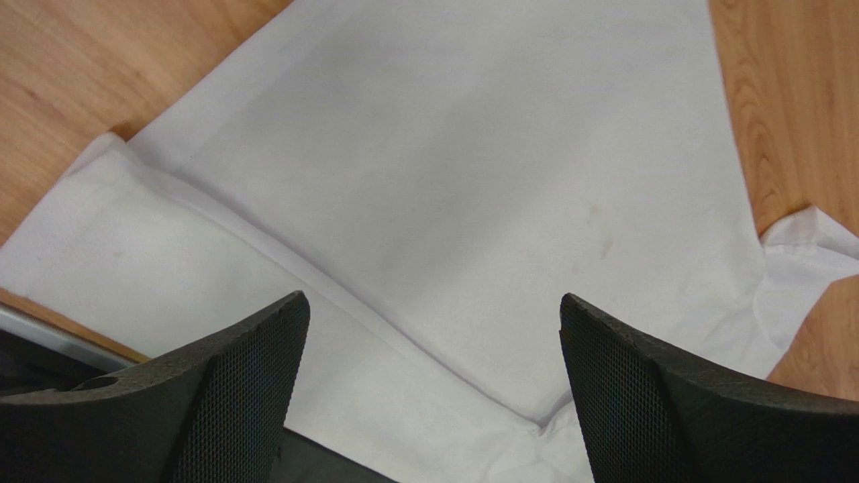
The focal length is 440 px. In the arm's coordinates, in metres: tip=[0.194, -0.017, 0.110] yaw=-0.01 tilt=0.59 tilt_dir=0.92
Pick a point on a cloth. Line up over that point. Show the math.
Cloth: at (443, 162)
Going straight down, the gripper lands at: (365, 210)
Error right in the picture ≈ 0.044 m
Error up in the picture ≈ 0.023 m
Picture right, in the arm's axes = (cos(yaw), sin(yaw)) = (cos(-0.01), sin(-0.01)) = (1.000, -0.010)
Picture up, in the arm's axes = (-sin(yaw), cos(yaw)) = (0.010, 1.000)
Move = error right × picture right + error up × picture up = 0.044 × (1.000, -0.010) + 0.023 × (0.010, 1.000) = (0.044, 0.023) m
Goal = tip + move = (0.194, -0.017) + (0.044, 0.023) = (0.238, 0.006) m
Length of the move = √(0.044² + 0.023²) = 0.050 m
Lined up before the move (within 0.02 m)? 0.050 ≥ 0.02, so no
